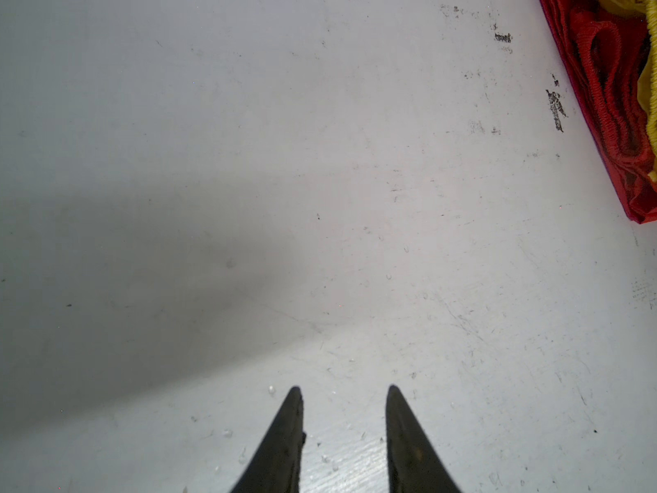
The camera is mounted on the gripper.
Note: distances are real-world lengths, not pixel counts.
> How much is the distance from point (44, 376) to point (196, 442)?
0.073 metres
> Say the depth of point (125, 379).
0.141 metres
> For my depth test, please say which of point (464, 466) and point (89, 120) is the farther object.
Point (464, 466)
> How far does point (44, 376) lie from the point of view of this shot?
0.133 metres
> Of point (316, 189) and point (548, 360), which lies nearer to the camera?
Point (316, 189)
